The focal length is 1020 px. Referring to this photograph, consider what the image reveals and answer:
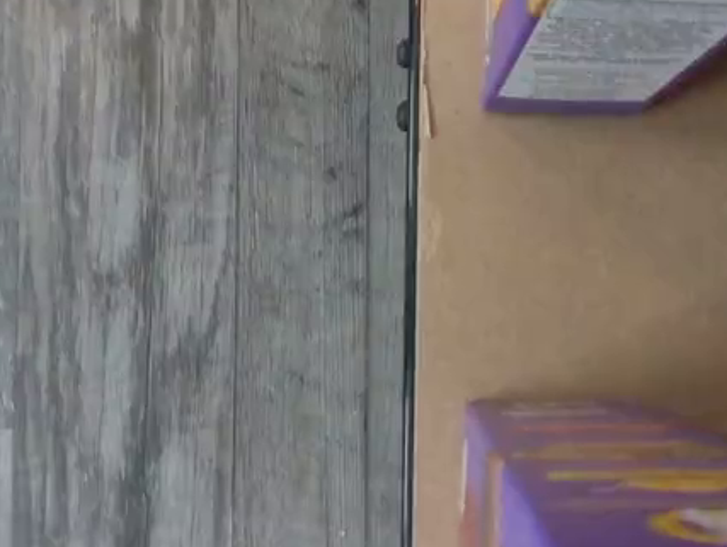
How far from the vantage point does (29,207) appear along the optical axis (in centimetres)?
37.3

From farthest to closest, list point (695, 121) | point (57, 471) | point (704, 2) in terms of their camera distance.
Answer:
point (57, 471) → point (695, 121) → point (704, 2)

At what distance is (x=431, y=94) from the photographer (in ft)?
1.00

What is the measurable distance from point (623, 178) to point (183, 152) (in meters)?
0.16

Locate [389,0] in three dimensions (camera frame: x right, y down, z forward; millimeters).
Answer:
(9, -99, 376)

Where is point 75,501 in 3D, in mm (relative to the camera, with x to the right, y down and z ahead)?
(-100, 80, 369)

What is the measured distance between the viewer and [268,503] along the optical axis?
36.9cm

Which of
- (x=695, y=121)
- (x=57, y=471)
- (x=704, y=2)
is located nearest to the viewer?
(x=704, y=2)

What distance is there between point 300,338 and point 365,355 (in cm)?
2.4

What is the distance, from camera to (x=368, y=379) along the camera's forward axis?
371mm

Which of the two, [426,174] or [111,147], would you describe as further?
[111,147]

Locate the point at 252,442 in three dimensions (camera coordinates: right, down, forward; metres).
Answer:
(-0.039, 0.060, 0.370)

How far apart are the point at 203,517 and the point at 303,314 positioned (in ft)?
0.26

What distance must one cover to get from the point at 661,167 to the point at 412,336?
9.0 centimetres

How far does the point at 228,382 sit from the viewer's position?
1.218 feet

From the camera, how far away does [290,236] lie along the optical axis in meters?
0.37

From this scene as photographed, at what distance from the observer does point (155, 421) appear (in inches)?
14.59

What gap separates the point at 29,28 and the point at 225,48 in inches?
2.69

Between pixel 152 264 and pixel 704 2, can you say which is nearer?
pixel 704 2

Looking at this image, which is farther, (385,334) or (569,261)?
(385,334)

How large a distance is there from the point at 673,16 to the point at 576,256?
0.365 feet

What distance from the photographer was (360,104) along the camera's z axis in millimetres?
375

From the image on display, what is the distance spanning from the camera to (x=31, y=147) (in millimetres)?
374
